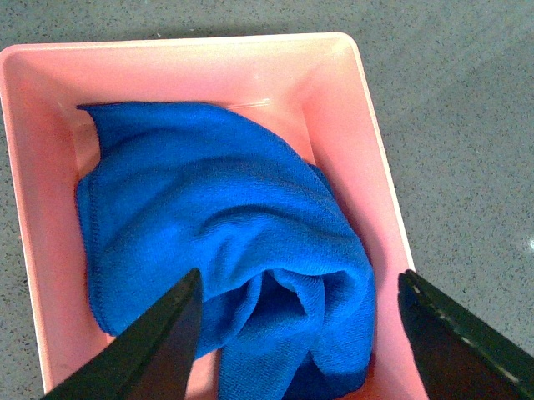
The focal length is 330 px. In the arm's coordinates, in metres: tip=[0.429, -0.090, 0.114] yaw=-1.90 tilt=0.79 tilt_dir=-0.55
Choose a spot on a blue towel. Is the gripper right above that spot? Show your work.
Blue towel: at (217, 242)
Spot straight below the gripper: (230, 282)
Gap right in the image ~ -0.011 m
Gap up in the image ~ 0.029 m
Image right, in the arm's axes = (cos(yaw), sin(yaw)) = (cos(-1.90), sin(-1.90)) = (-0.323, -0.946)
Image up, in the arm's axes = (-sin(yaw), cos(yaw)) = (0.946, -0.323)
Move = gap right * image right + gap up * image up = -0.011 * (-0.323, -0.946) + 0.029 * (0.946, -0.323) = (0.031, 0.001) m
Goal = tip + move = (0.429, -0.090) + (0.031, 0.001) = (0.460, -0.089) m
Length of the move = sqrt(0.031**2 + 0.001**2) = 0.031 m
Lined up (within 0.02 m)? 0.031 >= 0.02, so no
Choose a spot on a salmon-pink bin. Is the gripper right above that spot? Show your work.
Salmon-pink bin: at (193, 59)
Spot straight below the gripper: (230, 282)
Gap right in the image ~ -0.038 m
Gap up in the image ~ 0.158 m
Image right, in the arm's axes = (cos(yaw), sin(yaw)) = (cos(-1.90), sin(-1.90)) = (-0.323, -0.946)
Image up, in the arm's axes = (-sin(yaw), cos(yaw)) = (0.946, -0.323)
Move = gap right * image right + gap up * image up = -0.038 * (-0.323, -0.946) + 0.158 * (0.946, -0.323) = (0.162, -0.015) m
Goal = tip + move = (0.429, -0.090) + (0.162, -0.015) = (0.591, -0.105) m
Length of the move = sqrt(0.162**2 + (-0.015)**2) = 0.163 m
Lined up (within 0.02 m)? 0.163 >= 0.02, so no
